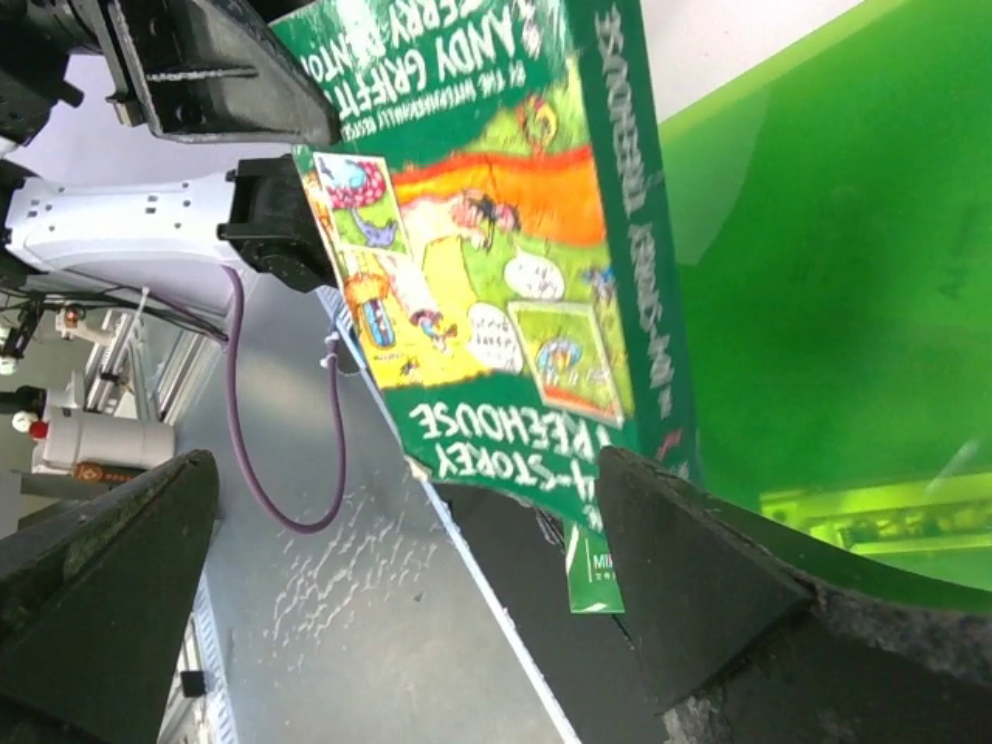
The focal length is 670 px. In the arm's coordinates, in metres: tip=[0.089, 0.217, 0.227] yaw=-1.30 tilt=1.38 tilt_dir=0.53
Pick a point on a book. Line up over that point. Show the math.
Book: at (487, 197)
Where the gripper would land: (820, 541)
Gap right in the image ≈ 0.002 m
Gap up in the image ≈ 0.082 m
Image right, in the arm's axes = (cos(yaw), sin(yaw)) = (cos(-1.30), sin(-1.30)) = (0.267, -0.964)
Image up, in the arm's axes = (-sin(yaw), cos(yaw)) = (0.964, 0.267)
Move = gap right · image right + gap up · image up = 0.002 · (0.267, -0.964) + 0.082 · (0.964, 0.267) = (0.080, 0.020) m
Goal = tip + move = (0.089, 0.217) + (0.080, 0.020) = (0.169, 0.237) m
Length of the move = √(0.080² + 0.020²) = 0.082 m
Lined up before the move (within 0.02 m)? 0.082 ≥ 0.02, so no
